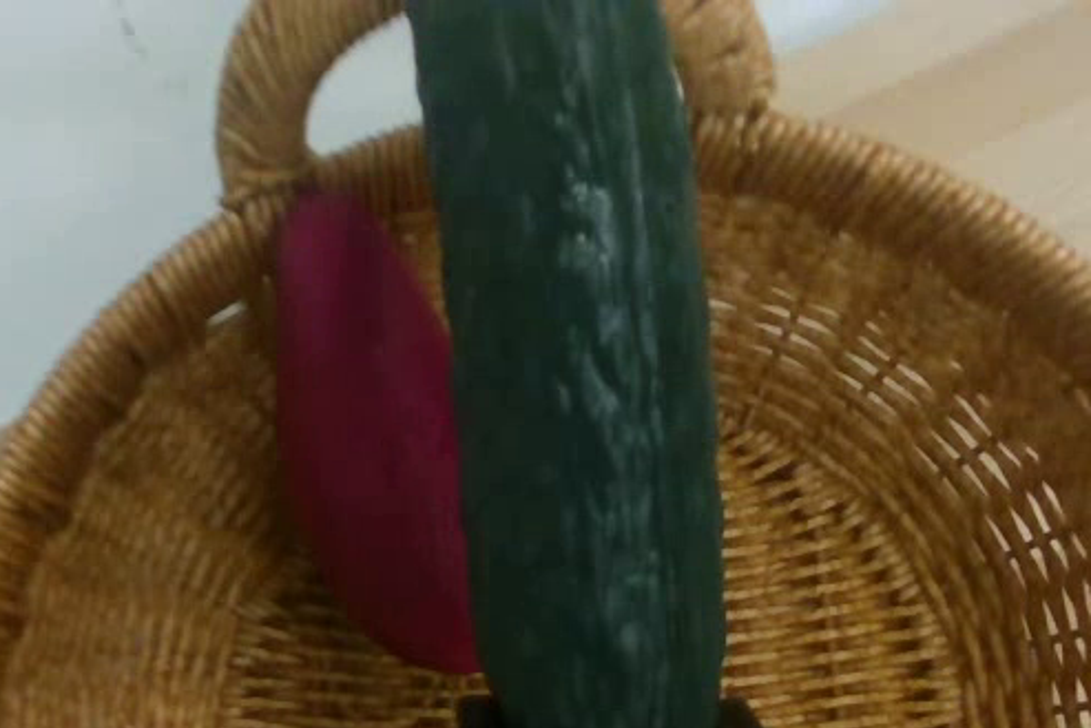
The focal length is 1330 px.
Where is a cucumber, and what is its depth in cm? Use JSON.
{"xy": [583, 443], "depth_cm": 14.7}
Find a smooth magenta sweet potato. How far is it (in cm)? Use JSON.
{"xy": [366, 432], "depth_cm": 25.7}
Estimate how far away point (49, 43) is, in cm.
37.6
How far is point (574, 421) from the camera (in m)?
0.15
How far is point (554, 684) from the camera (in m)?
0.15
